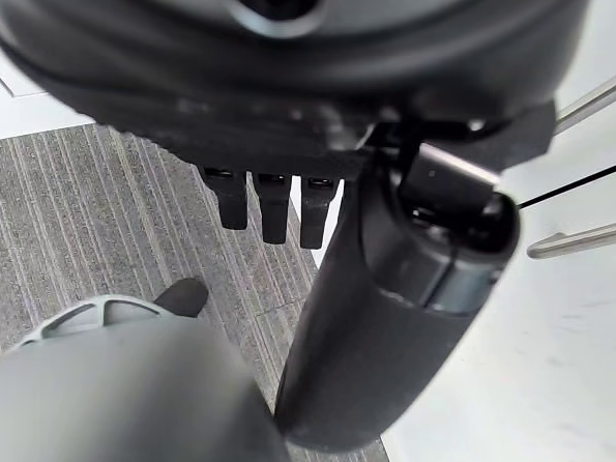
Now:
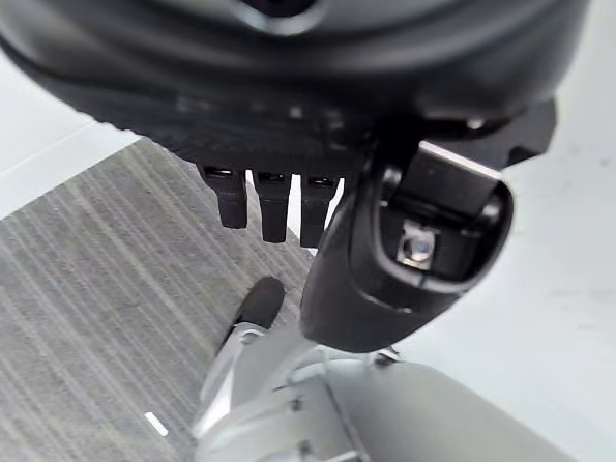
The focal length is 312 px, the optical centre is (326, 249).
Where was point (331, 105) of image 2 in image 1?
on the gripper
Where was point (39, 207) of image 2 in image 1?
[73, 136]
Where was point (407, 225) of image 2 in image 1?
moved
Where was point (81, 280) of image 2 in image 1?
[87, 222]
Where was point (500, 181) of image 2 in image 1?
on the gripper
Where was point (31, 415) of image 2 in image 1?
out of view
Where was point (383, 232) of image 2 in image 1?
moved
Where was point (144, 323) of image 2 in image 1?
[133, 288]
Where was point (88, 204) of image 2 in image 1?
[122, 151]
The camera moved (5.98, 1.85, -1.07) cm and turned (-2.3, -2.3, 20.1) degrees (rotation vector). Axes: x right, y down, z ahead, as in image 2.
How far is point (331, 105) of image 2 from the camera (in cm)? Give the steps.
In image 1: it moves with the camera, so can't triangulate
Estimated depth ~ 5.2 cm
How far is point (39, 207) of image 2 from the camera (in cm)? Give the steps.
In image 1: (73, 136)
Lens distortion: small
Corrected for the turn = (73, 136) rotated by (2.3, 2.3, -20.1) degrees = (66, 216)
Parallax in x = 66 - 39 = 27 px
Pixels from centre = 66 - 326 = -260 px
Depth = (focal length * move right - pixels from centre * move ahead) / parallax = (312 * 5.98 - (-260) * (-1.07)) / 27 = (1865.76 - 278.2) / 27 = 1587.56 / 27 = 58.8 cm
